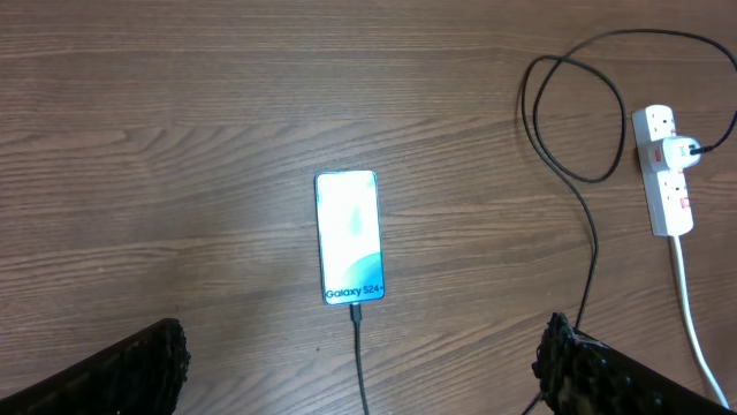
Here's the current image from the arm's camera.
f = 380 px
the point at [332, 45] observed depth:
475 millimetres
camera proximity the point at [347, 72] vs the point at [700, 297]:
the point at [347, 72]
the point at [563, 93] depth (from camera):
572 millimetres
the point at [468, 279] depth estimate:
501 millimetres
